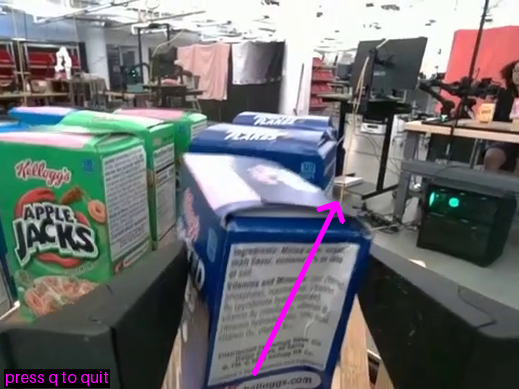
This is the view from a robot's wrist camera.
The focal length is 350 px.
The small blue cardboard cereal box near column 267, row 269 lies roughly 2.9 centimetres from the fingertips.
